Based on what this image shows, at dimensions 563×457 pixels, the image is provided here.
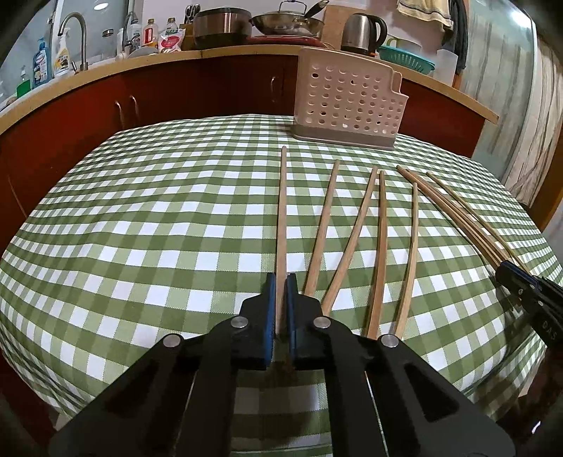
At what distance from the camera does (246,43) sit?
0.660 meters

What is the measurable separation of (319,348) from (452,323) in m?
0.121

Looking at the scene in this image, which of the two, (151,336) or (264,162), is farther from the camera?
(264,162)

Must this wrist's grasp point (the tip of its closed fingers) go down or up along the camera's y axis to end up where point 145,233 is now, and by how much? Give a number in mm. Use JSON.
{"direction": "up", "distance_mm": 30}

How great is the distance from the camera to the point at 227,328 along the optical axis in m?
0.070

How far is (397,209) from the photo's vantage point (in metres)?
0.202

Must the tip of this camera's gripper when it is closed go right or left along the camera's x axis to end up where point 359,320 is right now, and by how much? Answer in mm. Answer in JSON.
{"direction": "right", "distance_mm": 47}

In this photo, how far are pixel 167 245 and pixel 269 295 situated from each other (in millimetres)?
94

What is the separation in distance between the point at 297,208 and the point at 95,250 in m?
0.181

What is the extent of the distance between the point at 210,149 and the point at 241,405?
283 mm

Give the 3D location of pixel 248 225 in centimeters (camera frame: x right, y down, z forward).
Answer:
(-2.6, -0.2, 16.8)

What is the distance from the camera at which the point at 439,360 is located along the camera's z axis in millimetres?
90

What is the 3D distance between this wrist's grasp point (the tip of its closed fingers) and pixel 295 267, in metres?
0.017

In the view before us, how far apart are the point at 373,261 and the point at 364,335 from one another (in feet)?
0.194

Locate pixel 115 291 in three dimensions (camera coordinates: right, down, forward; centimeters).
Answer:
(-11.3, 4.4, 11.0)

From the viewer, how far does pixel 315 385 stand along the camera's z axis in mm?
86

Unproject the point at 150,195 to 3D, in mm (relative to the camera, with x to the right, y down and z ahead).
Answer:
(-133, -32, 189)

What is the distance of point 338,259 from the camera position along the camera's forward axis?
14.8cm

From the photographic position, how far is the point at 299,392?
0.083 meters

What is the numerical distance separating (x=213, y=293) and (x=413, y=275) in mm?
140

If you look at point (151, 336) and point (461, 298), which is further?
point (461, 298)

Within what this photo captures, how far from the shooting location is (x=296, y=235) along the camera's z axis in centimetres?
16.3

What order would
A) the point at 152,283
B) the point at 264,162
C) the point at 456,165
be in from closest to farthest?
1. the point at 152,283
2. the point at 264,162
3. the point at 456,165

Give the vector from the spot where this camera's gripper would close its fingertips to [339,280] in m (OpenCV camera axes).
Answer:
(0.037, -0.001, 0.004)

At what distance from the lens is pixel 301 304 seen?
0.091m

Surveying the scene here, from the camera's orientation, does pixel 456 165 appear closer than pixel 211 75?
Yes

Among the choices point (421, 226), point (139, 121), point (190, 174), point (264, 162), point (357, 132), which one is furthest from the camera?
point (139, 121)
